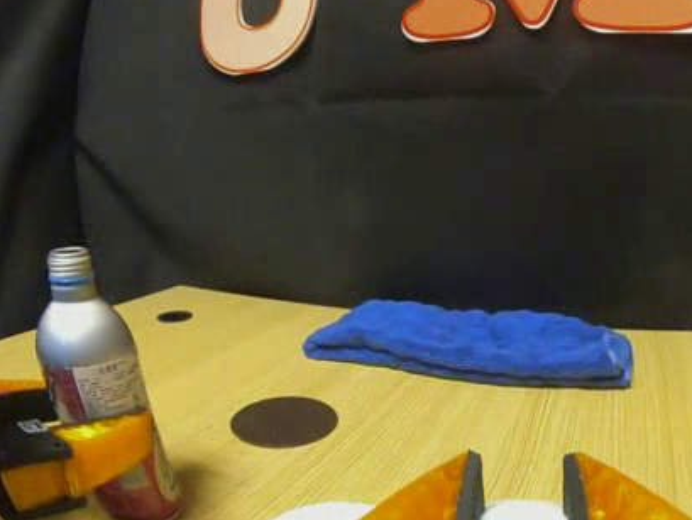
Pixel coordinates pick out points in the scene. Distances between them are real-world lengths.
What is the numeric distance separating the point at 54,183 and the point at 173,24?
41.0 cm

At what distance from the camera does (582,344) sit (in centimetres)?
50.5

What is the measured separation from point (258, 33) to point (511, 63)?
411 mm

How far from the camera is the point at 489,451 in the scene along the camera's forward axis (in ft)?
1.275

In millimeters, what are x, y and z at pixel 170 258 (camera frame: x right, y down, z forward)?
(-337, 1, 990)

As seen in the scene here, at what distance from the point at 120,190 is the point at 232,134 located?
1.057ft

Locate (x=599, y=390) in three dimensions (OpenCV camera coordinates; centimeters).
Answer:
(23.3, 14.6, 46.0)

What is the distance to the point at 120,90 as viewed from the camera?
3.188ft

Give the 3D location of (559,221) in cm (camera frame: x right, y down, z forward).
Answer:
(24.1, -5.0, 57.9)

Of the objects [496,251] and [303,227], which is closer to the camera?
[496,251]

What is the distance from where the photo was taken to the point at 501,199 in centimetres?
61.2

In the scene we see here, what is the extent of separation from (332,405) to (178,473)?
17.0cm

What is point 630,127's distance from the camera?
495 mm

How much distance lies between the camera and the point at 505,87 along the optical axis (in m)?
0.565

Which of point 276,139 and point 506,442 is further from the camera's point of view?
point 276,139

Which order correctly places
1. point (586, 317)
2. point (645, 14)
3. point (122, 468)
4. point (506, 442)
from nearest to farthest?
point (122, 468) → point (506, 442) → point (645, 14) → point (586, 317)

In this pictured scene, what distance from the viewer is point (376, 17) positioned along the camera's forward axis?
2.078 ft

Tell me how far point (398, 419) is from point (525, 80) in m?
0.426

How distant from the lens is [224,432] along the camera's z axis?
45.6 centimetres

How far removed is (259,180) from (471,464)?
72.2cm

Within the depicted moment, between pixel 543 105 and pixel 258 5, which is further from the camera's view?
pixel 258 5

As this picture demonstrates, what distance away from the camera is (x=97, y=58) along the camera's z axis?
0.976m

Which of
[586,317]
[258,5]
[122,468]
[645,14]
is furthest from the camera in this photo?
[258,5]
